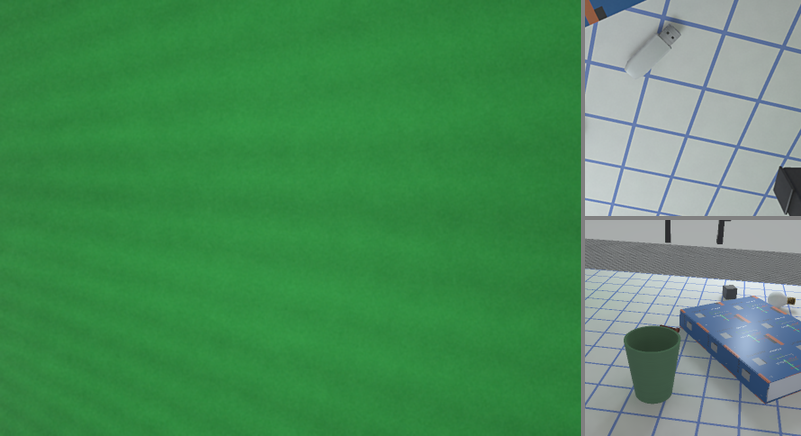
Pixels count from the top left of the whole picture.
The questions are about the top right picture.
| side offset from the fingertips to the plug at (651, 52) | 1.1cm left |
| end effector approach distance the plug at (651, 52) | 13.0cm |
